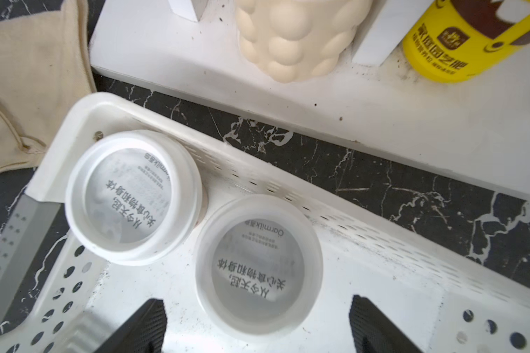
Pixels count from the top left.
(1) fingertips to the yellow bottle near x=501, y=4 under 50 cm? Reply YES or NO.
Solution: YES.
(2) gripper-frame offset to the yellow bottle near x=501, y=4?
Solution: 12.9 cm right, then 10.8 cm up, then 9.0 cm forward.
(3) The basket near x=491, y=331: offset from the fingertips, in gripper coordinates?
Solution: 14.6 cm right, then 6.0 cm down, then 3.1 cm forward.
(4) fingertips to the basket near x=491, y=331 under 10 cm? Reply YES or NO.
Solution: NO.
